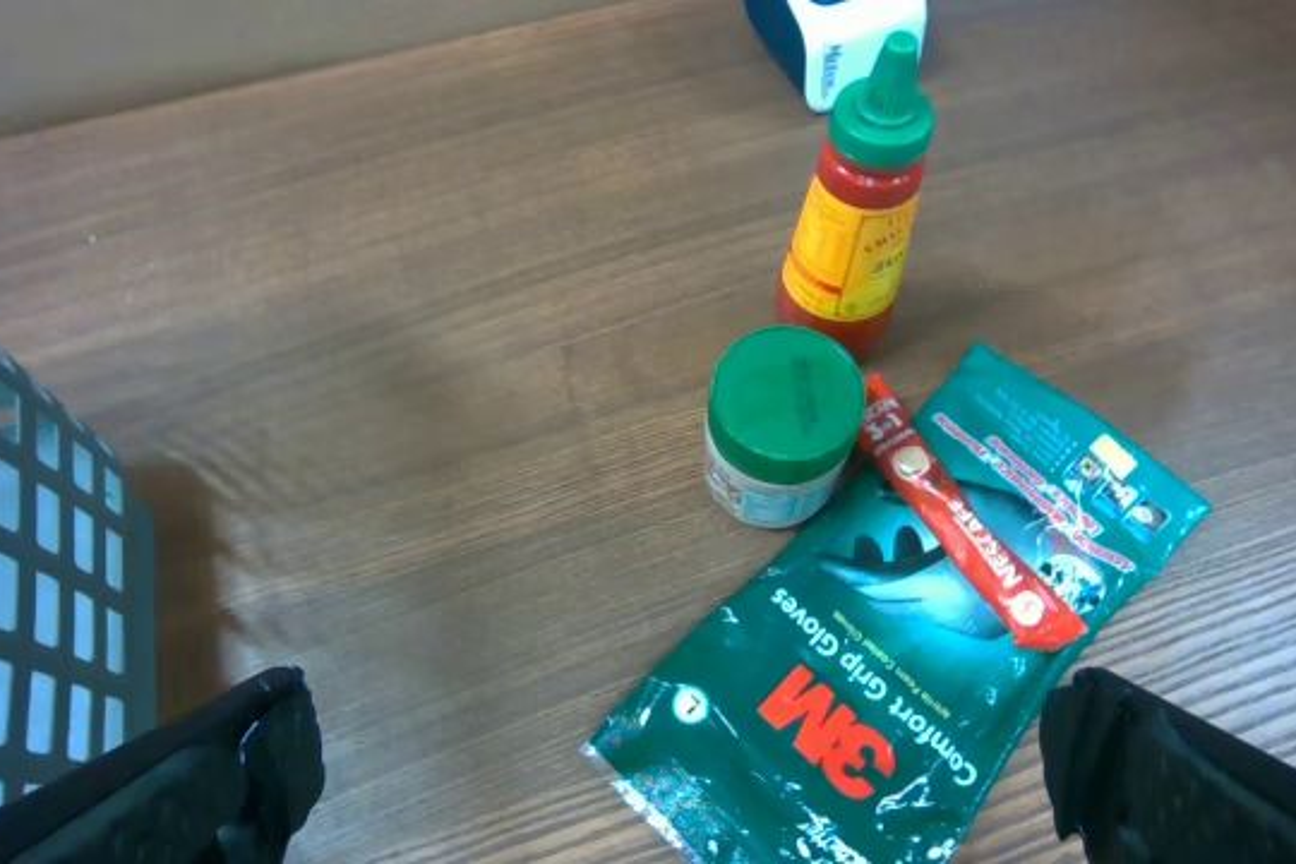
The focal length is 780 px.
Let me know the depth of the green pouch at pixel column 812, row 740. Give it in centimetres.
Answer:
32.6 centimetres
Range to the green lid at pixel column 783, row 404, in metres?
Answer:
0.325 metres
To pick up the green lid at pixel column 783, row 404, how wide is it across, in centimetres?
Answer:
6.4 centimetres
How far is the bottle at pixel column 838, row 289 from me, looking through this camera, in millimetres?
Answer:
368 millimetres
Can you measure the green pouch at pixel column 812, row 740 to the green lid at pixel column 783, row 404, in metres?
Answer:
0.142 metres
